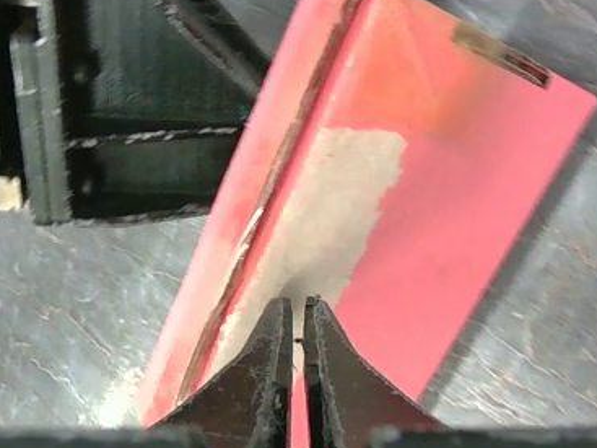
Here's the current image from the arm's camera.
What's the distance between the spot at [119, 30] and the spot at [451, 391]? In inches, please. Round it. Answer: 6
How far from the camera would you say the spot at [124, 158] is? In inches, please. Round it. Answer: 7
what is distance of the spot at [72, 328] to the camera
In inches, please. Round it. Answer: 12
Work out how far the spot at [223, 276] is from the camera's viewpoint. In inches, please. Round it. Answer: 6
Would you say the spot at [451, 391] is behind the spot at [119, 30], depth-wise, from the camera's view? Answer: yep
